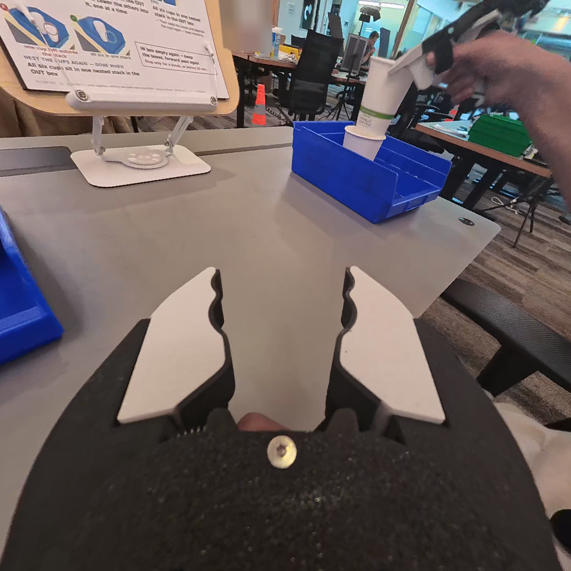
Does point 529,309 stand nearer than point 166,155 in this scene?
No

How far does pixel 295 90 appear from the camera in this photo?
8.439 feet

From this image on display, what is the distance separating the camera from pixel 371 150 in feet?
1.636

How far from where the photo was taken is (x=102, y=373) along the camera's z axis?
0.069 meters

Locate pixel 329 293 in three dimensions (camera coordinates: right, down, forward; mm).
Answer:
(59, 11, 320)

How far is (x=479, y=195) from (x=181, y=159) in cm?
267.0

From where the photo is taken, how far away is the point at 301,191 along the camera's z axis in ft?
1.710

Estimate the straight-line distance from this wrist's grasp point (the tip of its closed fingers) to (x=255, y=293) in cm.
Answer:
16.1

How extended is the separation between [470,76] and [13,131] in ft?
5.876

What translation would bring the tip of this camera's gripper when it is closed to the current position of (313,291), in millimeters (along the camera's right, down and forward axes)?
(38, 18, 174)

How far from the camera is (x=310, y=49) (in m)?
2.320

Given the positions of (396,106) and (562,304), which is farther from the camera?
(562,304)

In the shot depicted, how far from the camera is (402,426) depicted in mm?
57

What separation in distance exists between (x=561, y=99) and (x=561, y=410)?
1425mm

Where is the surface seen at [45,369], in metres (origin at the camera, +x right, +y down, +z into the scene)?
(-0.203, 0.071, 0.202)

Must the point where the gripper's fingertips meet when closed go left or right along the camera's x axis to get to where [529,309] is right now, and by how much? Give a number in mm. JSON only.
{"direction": "right", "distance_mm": 1554}

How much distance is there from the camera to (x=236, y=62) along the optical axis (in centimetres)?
244.0

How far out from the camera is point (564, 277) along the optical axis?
1.869 meters

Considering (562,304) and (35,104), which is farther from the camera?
(562,304)

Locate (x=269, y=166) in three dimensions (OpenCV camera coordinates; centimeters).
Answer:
(-4.0, -29.4, 59.3)

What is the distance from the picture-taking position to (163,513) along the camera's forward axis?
4.1 cm

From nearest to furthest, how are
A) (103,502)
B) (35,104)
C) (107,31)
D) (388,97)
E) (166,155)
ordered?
(103,502), (35,104), (107,31), (388,97), (166,155)

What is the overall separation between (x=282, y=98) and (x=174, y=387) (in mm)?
3481

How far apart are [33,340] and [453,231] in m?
0.657

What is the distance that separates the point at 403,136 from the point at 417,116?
63.1cm

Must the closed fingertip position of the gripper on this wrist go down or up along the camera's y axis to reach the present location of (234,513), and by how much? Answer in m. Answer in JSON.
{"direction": "down", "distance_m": 0.049}

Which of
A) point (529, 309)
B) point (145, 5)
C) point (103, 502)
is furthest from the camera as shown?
point (529, 309)
